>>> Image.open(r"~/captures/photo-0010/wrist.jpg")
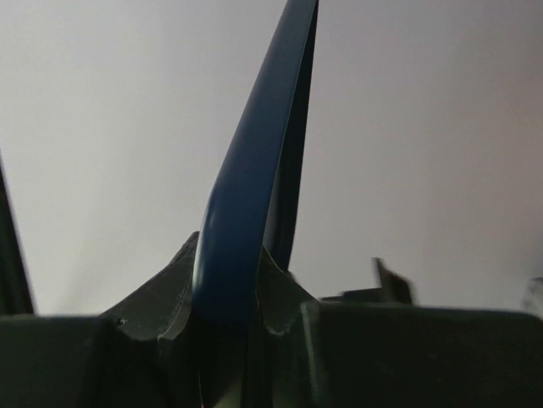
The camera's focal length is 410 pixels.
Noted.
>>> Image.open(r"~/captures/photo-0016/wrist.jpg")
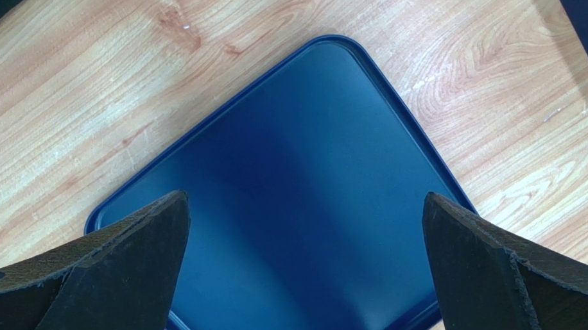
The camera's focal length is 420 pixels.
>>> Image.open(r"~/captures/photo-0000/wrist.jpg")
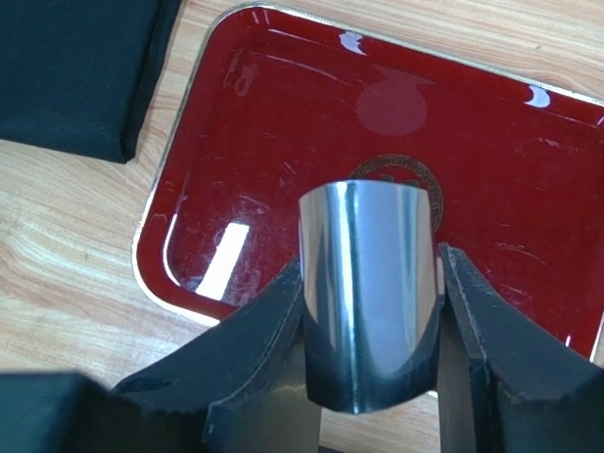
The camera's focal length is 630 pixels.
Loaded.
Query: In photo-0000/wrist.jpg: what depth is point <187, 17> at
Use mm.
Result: The estimated depth of point <187, 17> from the camera is 361mm.
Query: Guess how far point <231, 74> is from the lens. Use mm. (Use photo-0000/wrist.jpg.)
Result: Point <231, 74> has a depth from the camera of 349mm.
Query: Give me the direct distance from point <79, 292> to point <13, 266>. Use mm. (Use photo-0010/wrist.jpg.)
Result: The estimated distance from point <13, 266> to point <79, 292> is 1419mm.
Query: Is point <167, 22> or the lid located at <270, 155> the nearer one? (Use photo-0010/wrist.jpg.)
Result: Of the lid located at <270, 155> and point <167, 22>, the one nearer the lens is the lid located at <270, 155>.
